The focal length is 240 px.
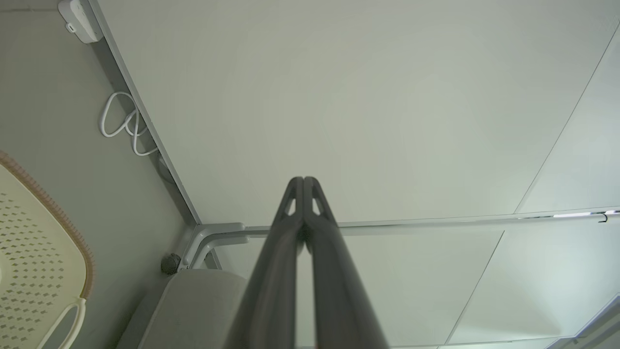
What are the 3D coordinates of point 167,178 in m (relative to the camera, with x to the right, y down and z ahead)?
(-0.507, 0.040, 0.834)

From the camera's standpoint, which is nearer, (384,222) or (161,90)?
(161,90)

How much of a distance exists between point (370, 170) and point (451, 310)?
1.02 meters

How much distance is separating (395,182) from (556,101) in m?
0.47

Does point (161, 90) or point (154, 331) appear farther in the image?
point (161, 90)

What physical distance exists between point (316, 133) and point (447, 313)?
4.074ft

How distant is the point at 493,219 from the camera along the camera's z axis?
32.80 inches

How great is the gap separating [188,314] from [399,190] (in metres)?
0.69

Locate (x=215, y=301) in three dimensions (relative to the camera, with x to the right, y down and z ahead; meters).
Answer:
(-0.236, 0.334, 0.579)

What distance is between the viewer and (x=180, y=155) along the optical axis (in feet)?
2.37

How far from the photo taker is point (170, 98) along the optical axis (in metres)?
0.62

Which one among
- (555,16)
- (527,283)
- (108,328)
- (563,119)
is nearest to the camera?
(555,16)

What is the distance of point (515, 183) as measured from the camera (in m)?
0.76

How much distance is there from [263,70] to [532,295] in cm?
156.8

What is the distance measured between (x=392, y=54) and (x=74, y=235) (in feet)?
2.30

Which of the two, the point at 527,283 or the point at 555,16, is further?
the point at 527,283

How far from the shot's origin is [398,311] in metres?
1.21

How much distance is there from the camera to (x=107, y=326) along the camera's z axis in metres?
0.55

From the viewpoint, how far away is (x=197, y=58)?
56.0 centimetres

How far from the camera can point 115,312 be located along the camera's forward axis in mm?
575

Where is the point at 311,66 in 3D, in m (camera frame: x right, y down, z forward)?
(0.003, -0.245, 0.570)

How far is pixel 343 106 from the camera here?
2.055ft

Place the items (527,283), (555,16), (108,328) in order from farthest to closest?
1. (527,283)
2. (108,328)
3. (555,16)
